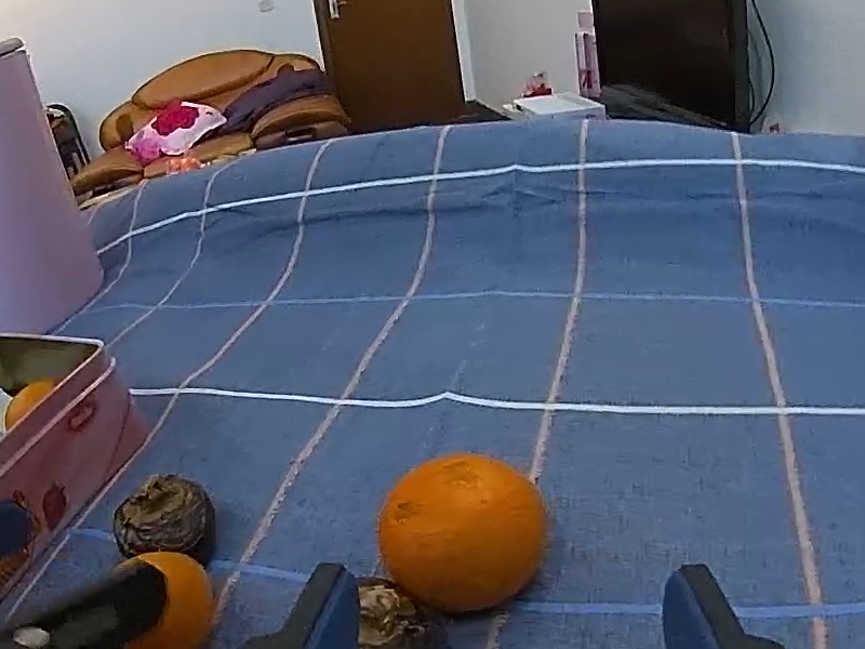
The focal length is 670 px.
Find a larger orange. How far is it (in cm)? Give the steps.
Position in the image: (463, 532)
Edge pixels: (376, 534), (549, 534)
Apparent size = 549 - 376 = 173 px
Physical size ≈ 4.6 cm
Distance = focal length · physical size / apparent size = 670 · 4.6 / 173 = 17.8 cm
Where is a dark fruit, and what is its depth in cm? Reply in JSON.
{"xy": [393, 640], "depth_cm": 15.4}
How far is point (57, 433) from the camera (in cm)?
22.0
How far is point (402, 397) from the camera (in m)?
0.27
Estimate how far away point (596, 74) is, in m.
2.06
